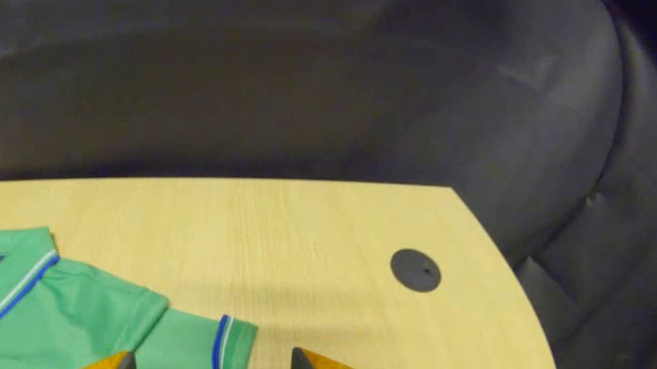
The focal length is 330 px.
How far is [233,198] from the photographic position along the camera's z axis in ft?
1.030

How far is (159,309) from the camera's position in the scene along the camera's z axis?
18.2cm

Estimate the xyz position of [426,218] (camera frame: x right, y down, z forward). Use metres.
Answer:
(0.117, 0.039, 0.362)

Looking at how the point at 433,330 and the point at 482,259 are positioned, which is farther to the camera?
the point at 482,259

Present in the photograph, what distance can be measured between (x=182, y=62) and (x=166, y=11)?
0.196ft

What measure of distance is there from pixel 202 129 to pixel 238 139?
40 millimetres

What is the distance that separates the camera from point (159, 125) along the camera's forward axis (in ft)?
0.951

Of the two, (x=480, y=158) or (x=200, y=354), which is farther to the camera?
(x=480, y=158)

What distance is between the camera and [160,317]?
17.9cm

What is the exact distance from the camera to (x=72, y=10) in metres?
0.183

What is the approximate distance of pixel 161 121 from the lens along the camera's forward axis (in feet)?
0.947

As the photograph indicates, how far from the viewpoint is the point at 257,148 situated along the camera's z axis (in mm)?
344

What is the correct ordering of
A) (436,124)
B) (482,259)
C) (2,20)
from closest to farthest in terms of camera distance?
(2,20), (482,259), (436,124)

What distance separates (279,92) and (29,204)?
0.300 meters

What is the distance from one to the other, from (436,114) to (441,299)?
225 millimetres

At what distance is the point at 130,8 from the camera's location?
0.675 ft

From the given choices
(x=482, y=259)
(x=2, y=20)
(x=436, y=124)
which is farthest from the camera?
(x=436, y=124)

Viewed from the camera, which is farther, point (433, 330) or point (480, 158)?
point (480, 158)

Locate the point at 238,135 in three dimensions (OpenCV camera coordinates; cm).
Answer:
(-9.2, -5.9, 32.6)

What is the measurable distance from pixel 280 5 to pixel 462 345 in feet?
1.161

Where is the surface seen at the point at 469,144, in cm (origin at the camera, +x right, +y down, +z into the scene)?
(19.2, -6.3, 39.5)

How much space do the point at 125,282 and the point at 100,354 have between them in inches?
2.74

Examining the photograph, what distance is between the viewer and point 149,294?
0.190 metres
